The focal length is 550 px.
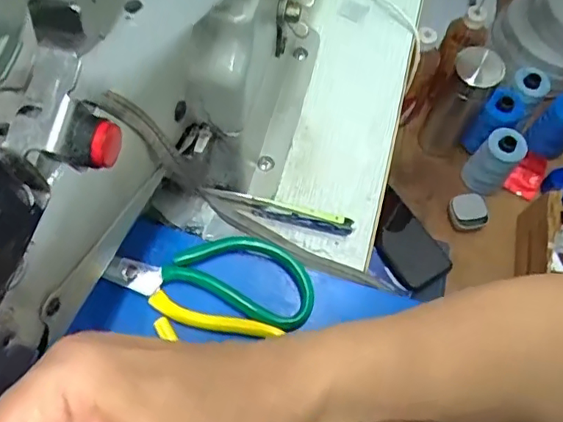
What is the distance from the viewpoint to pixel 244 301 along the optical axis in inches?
14.63

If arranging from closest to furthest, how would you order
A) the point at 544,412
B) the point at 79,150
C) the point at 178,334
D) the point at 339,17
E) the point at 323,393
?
the point at 79,150
the point at 323,393
the point at 544,412
the point at 178,334
the point at 339,17

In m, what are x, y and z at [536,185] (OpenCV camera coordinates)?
(0.405, -0.040, 0.865)

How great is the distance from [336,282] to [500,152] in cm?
50.3

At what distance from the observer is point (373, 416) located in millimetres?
248

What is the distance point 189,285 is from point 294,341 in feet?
0.49

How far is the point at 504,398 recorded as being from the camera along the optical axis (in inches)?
10.84

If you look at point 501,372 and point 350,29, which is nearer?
point 501,372

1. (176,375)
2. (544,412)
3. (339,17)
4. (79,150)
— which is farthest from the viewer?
(339,17)

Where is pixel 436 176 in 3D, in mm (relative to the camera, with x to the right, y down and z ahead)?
(249, -56, 875)

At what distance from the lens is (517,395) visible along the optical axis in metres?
0.28

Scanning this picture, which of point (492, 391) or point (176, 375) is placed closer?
point (176, 375)

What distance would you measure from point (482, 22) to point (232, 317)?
21.79 inches

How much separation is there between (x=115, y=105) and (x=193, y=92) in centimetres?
6.2

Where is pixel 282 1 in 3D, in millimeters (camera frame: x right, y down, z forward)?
(1, -137, 355)

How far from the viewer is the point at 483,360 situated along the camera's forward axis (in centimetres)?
26.9

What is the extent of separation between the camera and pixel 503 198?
2.861ft

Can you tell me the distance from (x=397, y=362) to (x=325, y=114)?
311 mm

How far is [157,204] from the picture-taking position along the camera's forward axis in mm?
417

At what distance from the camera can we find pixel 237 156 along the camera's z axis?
1.208 ft

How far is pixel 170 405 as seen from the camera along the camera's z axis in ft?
0.64

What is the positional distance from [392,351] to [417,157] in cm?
68.2

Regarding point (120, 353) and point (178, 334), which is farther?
point (178, 334)
